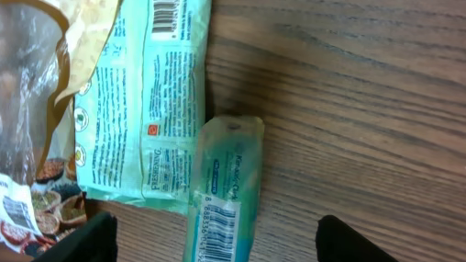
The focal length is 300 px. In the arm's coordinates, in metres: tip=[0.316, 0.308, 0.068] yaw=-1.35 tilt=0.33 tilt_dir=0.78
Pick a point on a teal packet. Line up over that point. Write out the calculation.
Teal packet: pixel (226, 176)
Going straight down, the gripper lands at: (235, 200)
Gap right in the image ~ -0.004 m
Gap up in the image ~ 0.009 m
Image right, in the arm's axes = (cos(yaw), sin(yaw)) = (cos(-1.35), sin(-1.35)) = (0.219, -0.976)
Image up, in the arm's axes = (-sin(yaw), cos(yaw)) = (0.976, 0.219)
Move = gap right * image right + gap up * image up = -0.004 * (0.219, -0.976) + 0.009 * (0.976, 0.219) = (0.008, 0.006) m
Goal = tip + move = (0.316, 0.308) + (0.008, 0.006) = (0.324, 0.314) m
Distance to move = sqrt(0.008**2 + 0.006**2) = 0.010 m
Lined up before the move (within 0.02 m)? 0.010 < 0.02, so yes
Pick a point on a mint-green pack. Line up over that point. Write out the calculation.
Mint-green pack: pixel (140, 99)
Going straight down, the gripper lands at: (235, 200)
Gap right in the image ~ -0.054 m
Gap up in the image ~ 0.036 m
Image right, in the arm's axes = (cos(yaw), sin(yaw)) = (cos(-1.35), sin(-1.35)) = (0.219, -0.976)
Image up, in the arm's axes = (-sin(yaw), cos(yaw)) = (0.976, 0.219)
Move = gap right * image right + gap up * image up = -0.054 * (0.219, -0.976) + 0.036 * (0.976, 0.219) = (0.023, 0.061) m
Goal = tip + move = (0.316, 0.308) + (0.023, 0.061) = (0.339, 0.369) m
Distance to move = sqrt(0.023**2 + 0.061**2) = 0.065 m
Lined up before the move (within 0.02 m)? 0.065 >= 0.02, so no
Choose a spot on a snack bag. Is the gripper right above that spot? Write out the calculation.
Snack bag: pixel (24, 11)
Going straight down, the gripper lands at: (235, 200)
Gap right in the image ~ -0.111 m
Gap up in the image ~ 0.079 m
Image right, in the arm's axes = (cos(yaw), sin(yaw)) = (cos(-1.35), sin(-1.35)) = (0.219, -0.976)
Image up, in the arm's axes = (-sin(yaw), cos(yaw)) = (0.976, 0.219)
Move = gap right * image right + gap up * image up = -0.111 * (0.219, -0.976) + 0.079 * (0.976, 0.219) = (0.053, 0.126) m
Goal = tip + move = (0.316, 0.308) + (0.053, 0.126) = (0.369, 0.434) m
Distance to move = sqrt(0.053**2 + 0.126**2) = 0.137 m
Lined up (within 0.02 m)? 0.137 >= 0.02, so no
